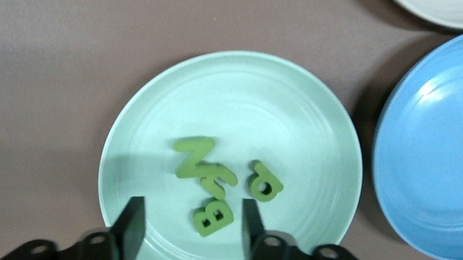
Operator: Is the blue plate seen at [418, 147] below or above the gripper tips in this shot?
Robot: Above
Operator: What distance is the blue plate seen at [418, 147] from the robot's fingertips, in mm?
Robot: Roughly 208 millimeters
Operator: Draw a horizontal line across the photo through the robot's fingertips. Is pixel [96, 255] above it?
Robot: No
